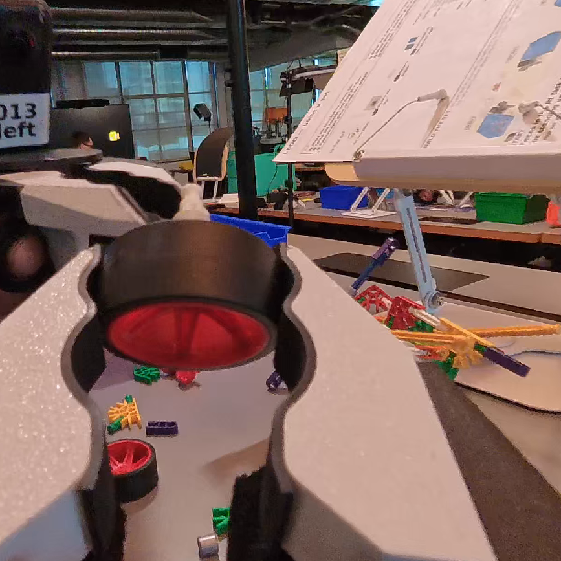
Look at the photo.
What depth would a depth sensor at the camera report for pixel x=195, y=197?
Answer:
20.3 centimetres.
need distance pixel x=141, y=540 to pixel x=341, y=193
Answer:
253.1 centimetres.
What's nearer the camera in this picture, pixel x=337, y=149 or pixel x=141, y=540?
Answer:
Pixel x=141, y=540.
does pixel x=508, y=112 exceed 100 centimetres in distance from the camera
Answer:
No.
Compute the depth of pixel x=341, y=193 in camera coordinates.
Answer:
271.0 centimetres.
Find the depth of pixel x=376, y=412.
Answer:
8.5 centimetres.
